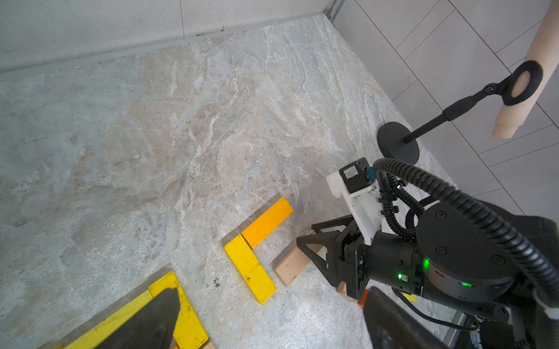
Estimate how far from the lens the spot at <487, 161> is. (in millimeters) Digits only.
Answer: 479
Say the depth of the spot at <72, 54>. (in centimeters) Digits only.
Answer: 30.8
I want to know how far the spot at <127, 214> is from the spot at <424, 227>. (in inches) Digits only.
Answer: 13.0
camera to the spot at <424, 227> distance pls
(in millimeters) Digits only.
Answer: 165
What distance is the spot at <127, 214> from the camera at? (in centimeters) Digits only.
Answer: 25.7
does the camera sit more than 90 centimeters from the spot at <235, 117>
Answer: No
